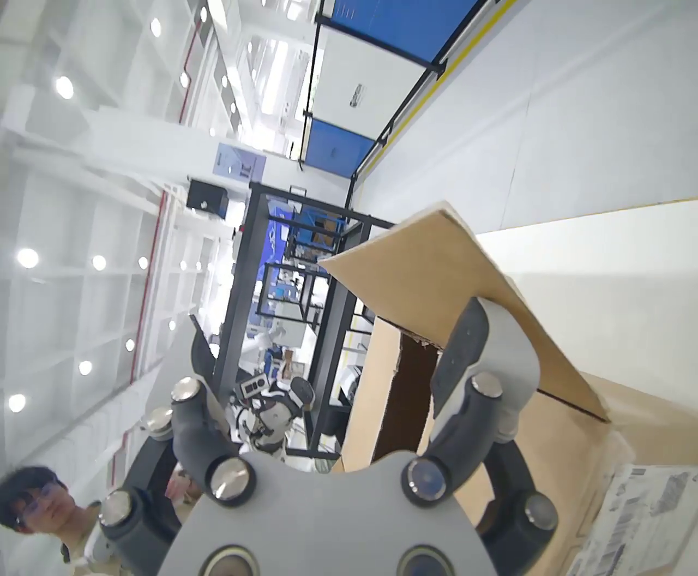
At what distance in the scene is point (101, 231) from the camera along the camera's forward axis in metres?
3.828

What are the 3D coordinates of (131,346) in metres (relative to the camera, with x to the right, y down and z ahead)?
(-3.897, 1.026, 4.803)

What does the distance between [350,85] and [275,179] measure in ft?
4.878

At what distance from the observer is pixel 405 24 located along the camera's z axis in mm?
1788

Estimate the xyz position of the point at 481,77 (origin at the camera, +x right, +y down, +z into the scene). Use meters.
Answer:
(0.939, -1.423, 1.619)

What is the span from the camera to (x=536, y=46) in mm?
1186

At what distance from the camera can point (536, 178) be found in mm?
1079

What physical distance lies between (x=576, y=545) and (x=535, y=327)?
0.357ft

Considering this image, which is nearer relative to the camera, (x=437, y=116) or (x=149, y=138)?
(x=437, y=116)

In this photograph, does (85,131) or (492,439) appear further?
(85,131)

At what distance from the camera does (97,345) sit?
158.67 inches

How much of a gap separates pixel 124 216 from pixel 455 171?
5012 mm

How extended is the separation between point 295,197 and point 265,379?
0.482m

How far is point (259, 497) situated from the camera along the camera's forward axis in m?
0.053

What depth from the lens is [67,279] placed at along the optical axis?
3.393 meters

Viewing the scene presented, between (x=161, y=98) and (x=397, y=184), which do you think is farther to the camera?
(x=161, y=98)

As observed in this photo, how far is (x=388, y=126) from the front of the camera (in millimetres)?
2915
